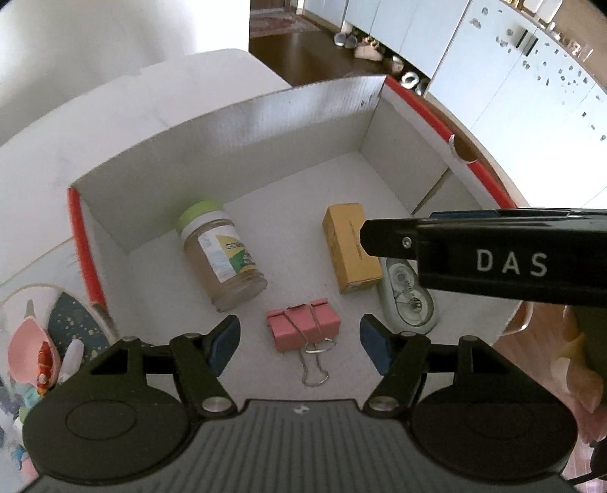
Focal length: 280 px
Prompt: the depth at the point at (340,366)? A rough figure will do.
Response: roughly 22cm

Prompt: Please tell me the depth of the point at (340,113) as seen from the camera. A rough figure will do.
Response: roughly 24cm

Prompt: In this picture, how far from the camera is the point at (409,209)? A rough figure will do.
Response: roughly 29cm

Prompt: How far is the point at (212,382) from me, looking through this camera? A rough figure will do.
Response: roughly 7cm

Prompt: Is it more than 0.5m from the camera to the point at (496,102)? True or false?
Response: true

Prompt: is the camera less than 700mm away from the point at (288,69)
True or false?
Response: false

